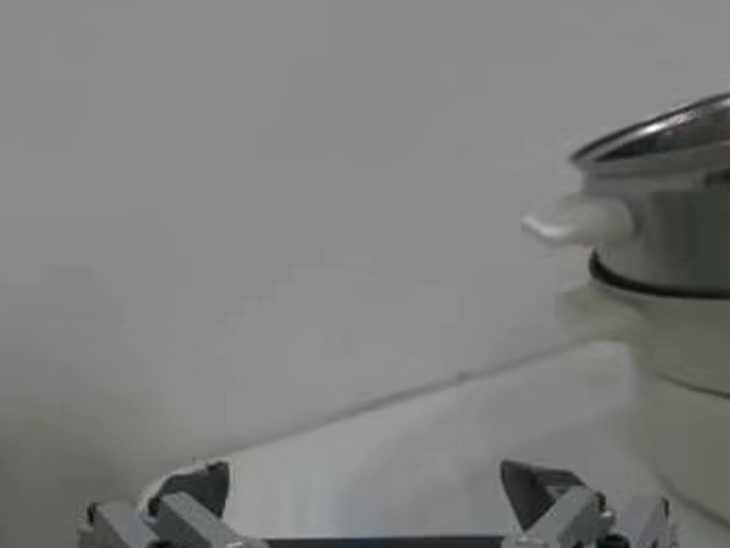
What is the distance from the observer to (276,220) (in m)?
0.69

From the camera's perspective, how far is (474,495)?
19.71 inches

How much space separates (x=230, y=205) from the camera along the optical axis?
0.69m

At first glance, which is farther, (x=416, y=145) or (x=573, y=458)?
(x=416, y=145)

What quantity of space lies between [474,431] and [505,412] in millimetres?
39

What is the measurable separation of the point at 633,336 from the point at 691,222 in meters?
0.08

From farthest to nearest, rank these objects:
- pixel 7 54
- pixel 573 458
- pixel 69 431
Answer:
1. pixel 69 431
2. pixel 7 54
3. pixel 573 458

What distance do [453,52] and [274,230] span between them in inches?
9.68

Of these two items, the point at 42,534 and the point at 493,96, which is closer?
the point at 493,96

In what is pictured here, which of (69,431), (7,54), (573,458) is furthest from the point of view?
(69,431)

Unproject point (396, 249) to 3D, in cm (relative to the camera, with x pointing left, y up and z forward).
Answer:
(-3.1, 2.5, 70.2)

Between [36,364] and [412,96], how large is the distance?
48.9 centimetres

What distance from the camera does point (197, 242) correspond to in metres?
0.70

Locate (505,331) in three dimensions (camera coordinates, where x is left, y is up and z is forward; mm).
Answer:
(-147, -62, 721)

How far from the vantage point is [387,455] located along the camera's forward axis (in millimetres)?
606

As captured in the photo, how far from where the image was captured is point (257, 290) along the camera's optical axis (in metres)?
0.71

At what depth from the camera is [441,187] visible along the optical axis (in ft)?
2.27

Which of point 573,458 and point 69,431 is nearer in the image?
point 573,458

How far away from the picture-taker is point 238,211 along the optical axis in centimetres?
69.2

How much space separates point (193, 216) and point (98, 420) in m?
0.26

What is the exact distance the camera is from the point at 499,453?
21.78 inches

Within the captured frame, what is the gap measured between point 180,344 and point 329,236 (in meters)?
0.20

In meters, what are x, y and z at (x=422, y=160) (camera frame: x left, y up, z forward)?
(-0.056, 0.112, 0.687)
